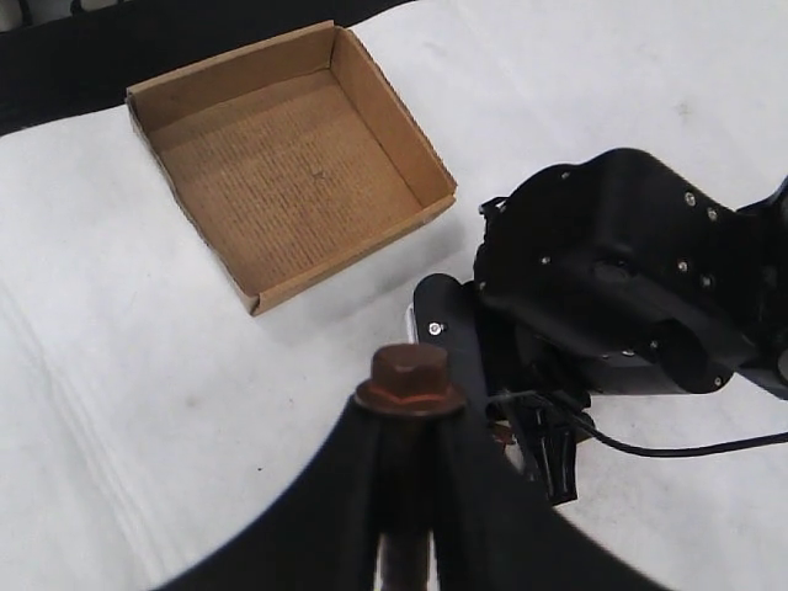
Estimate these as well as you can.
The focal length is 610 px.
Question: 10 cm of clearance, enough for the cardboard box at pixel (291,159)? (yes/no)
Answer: No

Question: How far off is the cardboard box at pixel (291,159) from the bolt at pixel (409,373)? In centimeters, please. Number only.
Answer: 34.2

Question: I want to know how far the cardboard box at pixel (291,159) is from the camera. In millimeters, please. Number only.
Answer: 424

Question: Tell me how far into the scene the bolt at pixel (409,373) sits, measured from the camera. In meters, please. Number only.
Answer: 0.104

